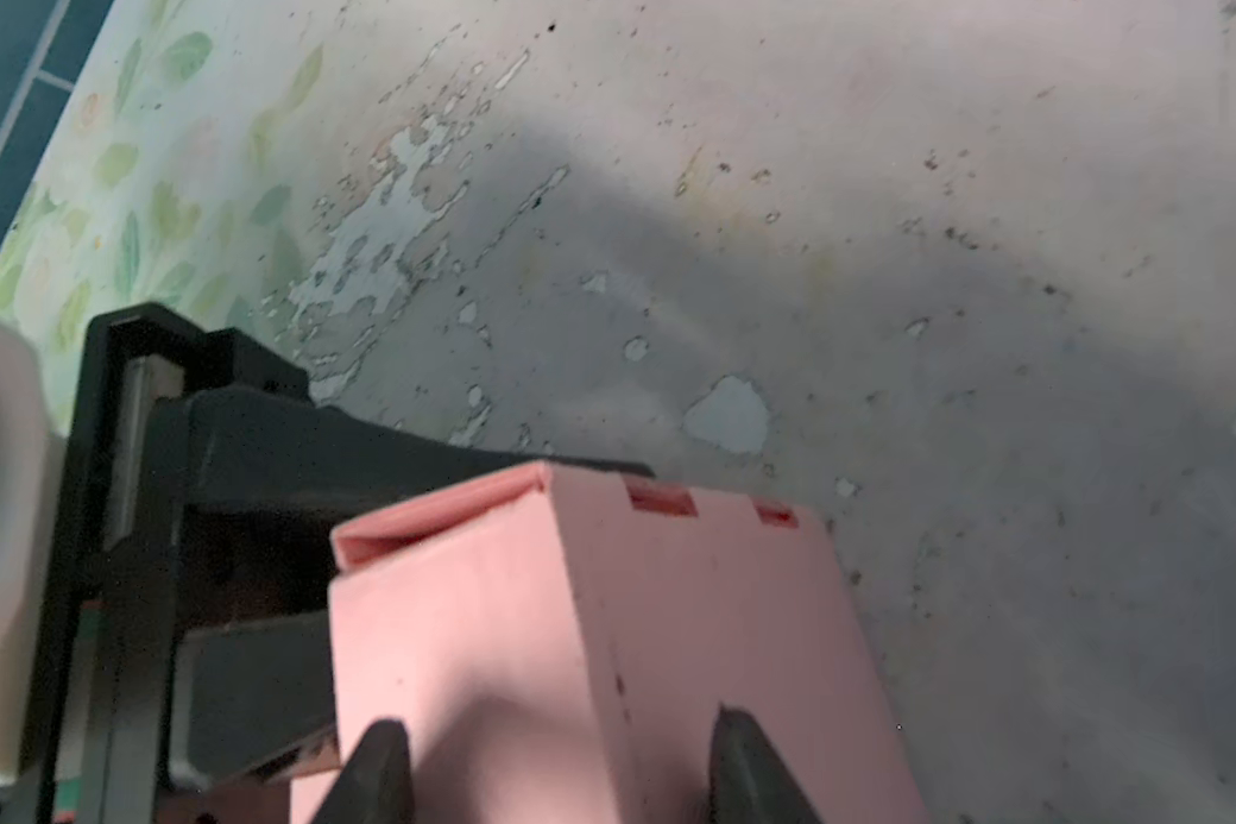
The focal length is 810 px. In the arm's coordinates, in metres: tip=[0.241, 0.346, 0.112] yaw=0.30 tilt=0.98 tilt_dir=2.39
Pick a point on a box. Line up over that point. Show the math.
Box: pixel (502, 627)
Going straight down, the gripper lands at: (540, 760)
Gap right in the image ≈ -0.002 m
Gap up in the image ≈ 0.014 m
Image right, in the arm's axes = (cos(yaw), sin(yaw)) = (cos(0.30), sin(0.30)) = (0.955, 0.296)
Image up, in the arm's axes = (-sin(yaw), cos(yaw)) = (-0.296, 0.955)
Move = gap right × image right + gap up × image up = -0.002 × (0.955, 0.296) + 0.014 × (-0.296, 0.955) = (-0.006, 0.013) m
Goal = tip + move = (0.241, 0.346) + (-0.006, 0.013) = (0.235, 0.359) m
Distance to move = √((-0.006)² + 0.013²) = 0.014 m
Already lined up (within 0.02 m)? 0.014 < 0.02, so yes
